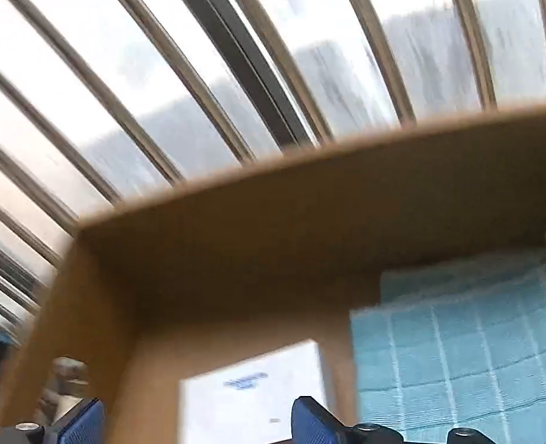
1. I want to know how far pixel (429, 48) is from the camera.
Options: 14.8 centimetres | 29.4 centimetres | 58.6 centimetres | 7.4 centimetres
58.6 centimetres
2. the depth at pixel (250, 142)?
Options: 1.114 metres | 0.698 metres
0.698 metres
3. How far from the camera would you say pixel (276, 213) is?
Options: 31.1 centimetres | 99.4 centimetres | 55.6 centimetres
31.1 centimetres
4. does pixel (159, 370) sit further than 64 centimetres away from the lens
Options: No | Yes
No
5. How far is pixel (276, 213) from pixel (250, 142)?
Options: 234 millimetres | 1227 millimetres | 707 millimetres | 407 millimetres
407 millimetres
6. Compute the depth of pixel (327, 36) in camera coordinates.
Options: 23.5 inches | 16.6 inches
23.5 inches
